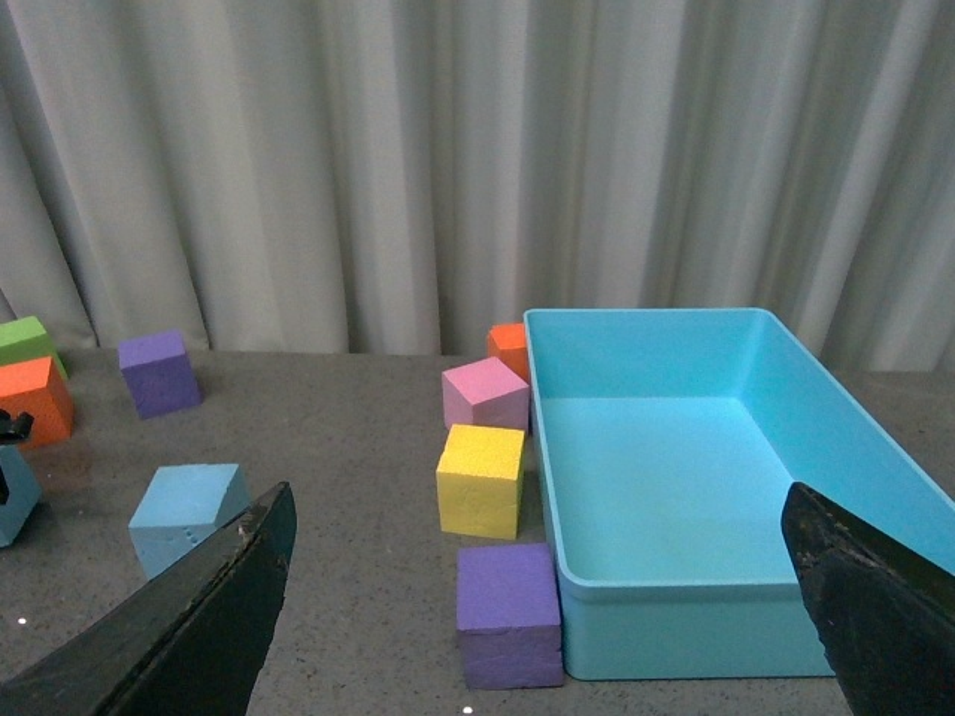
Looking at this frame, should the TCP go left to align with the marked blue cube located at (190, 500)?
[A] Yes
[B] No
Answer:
A
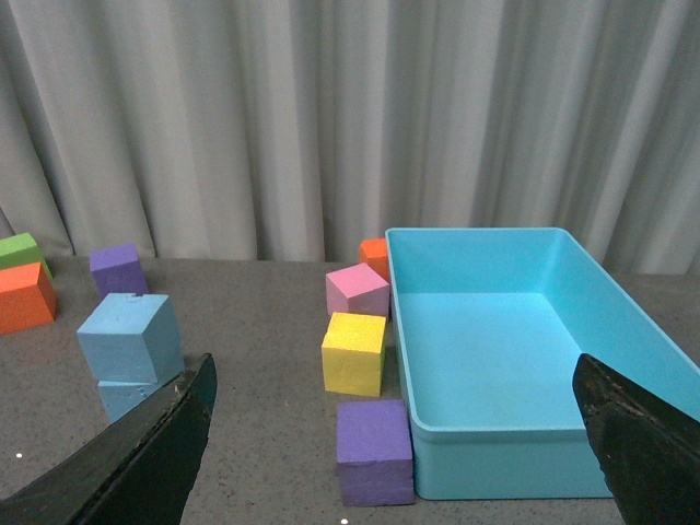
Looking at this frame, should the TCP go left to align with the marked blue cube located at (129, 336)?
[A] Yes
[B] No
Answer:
A
